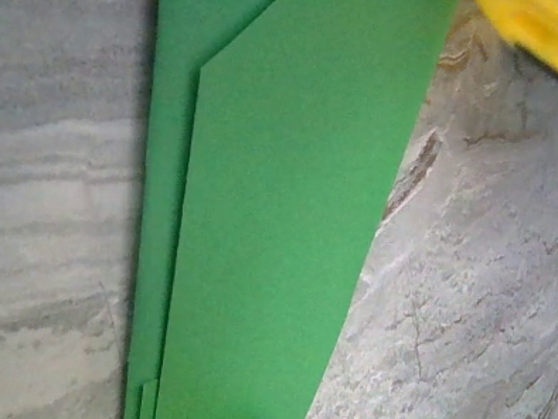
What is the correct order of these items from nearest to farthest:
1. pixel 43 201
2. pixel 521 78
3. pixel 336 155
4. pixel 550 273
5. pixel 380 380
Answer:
pixel 43 201 < pixel 336 155 < pixel 380 380 < pixel 521 78 < pixel 550 273

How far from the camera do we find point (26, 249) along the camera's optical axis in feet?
0.196

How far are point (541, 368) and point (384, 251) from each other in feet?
0.386

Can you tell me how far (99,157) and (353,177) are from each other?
0.047 m

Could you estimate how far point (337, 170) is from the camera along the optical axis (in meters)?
0.094

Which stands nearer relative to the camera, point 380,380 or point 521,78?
point 380,380

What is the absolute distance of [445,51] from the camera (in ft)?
0.380

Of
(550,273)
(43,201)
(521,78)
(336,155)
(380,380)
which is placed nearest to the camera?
(43,201)

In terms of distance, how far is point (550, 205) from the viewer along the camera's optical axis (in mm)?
172

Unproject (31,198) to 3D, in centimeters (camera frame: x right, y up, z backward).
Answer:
(-2.7, 0.1, -6.0)

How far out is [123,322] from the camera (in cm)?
7.0

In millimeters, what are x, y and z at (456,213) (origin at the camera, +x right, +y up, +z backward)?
(41, -1, -130)

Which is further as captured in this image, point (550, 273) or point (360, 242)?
point (550, 273)

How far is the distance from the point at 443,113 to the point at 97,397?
88mm

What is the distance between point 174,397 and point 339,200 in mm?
42

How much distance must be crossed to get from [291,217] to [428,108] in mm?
45

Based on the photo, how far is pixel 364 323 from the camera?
109 mm

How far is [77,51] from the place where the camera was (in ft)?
0.202

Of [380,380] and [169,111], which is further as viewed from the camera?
[380,380]

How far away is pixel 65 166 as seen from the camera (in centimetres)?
6.2

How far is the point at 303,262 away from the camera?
9.0 centimetres

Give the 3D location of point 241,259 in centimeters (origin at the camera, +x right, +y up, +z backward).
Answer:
(-0.5, -0.7, -8.0)

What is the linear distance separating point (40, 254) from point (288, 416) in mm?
54
